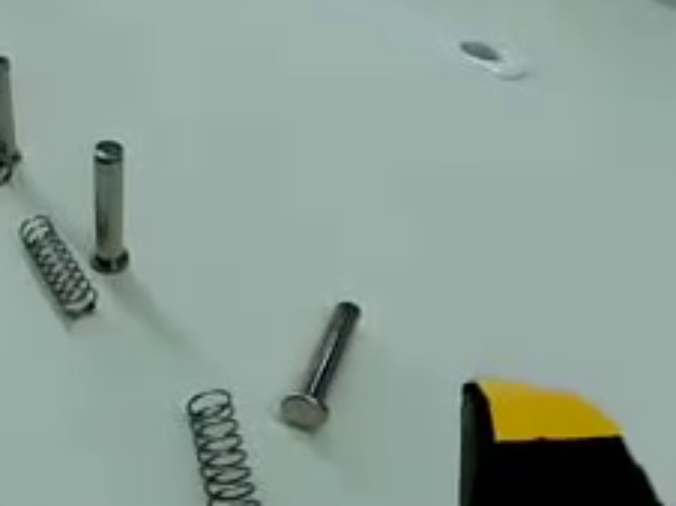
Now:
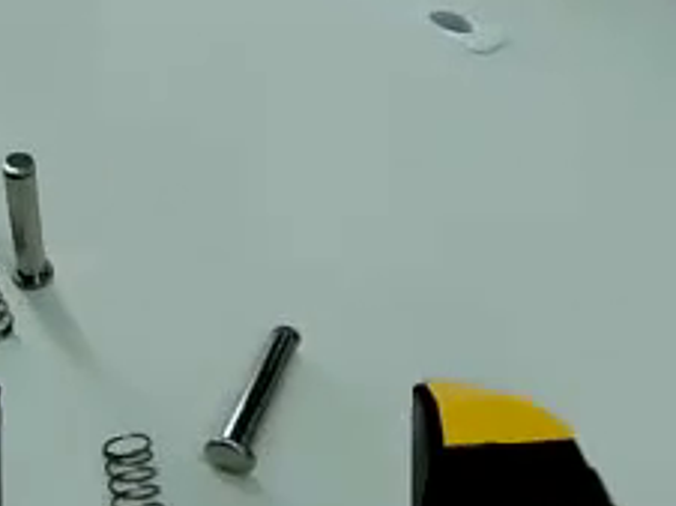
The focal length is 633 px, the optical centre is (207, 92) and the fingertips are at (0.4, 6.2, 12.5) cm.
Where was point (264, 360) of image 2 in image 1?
[335, 329]
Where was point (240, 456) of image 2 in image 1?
[316, 410]
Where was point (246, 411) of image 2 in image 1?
[324, 370]
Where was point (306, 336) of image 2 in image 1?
[363, 313]
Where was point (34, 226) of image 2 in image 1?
[116, 212]
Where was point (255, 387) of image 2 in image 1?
[330, 350]
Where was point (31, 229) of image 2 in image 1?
[113, 215]
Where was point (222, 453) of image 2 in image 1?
[299, 407]
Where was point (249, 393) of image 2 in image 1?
[320, 357]
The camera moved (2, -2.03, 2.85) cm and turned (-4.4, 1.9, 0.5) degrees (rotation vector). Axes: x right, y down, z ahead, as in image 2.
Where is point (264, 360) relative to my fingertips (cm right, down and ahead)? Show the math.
Match in image 1: (335, 329)
Lens distortion: large, but it has little effect on this depth
Corrected for the turn = (335, 329) rotated by (4.4, -1.9, -0.5) degrees = (312, 273)
Shift in y = 273 - 360 = -87 px
Pixels from centre = 273 - 92 = 181 px
Depth = (focal length * move down - pixels from centre * move ahead) / shift = (633 * (-2.03) - 181 * 2.85) / (-87) = (-1284.99 - 515.85) / (-87) = -1800.84 / (-87) = 20.7 cm
Right of the camera: about 2.0 cm
Down from the camera: about 9.4 cm
From the fingertips = (right, down, depth) - fingertips = (2.0, 9.4, 20.7) - (0.4, 6.2, 12.5) = (1.6, 3.2, 8.2) cm
Between the fingers? no
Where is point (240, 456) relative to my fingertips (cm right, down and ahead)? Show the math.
Match in image 1: (316, 410)
Lens distortion: too large to triangulate
Depth: about 17.2 cm
Right of the camera: about 1.0 cm
Down from the camera: about 11.2 cm
From the fingertips = (right, down, depth) - fingertips = (1.0, 11.2, 17.2) - (0.4, 6.2, 12.5) = (0.6, 5.0, 4.7) cm
Between the fingers? no
